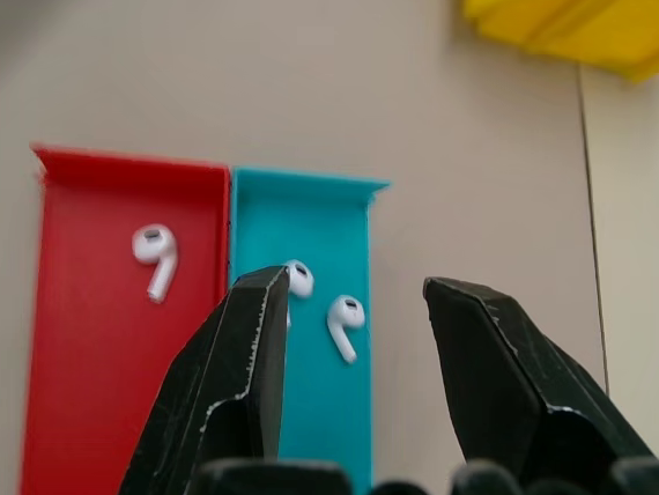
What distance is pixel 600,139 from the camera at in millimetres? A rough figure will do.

301

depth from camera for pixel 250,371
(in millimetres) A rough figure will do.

62

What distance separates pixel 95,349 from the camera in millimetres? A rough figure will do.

187

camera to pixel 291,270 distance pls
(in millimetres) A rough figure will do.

205

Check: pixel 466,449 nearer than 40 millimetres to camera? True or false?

false

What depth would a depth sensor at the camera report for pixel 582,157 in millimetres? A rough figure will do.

294

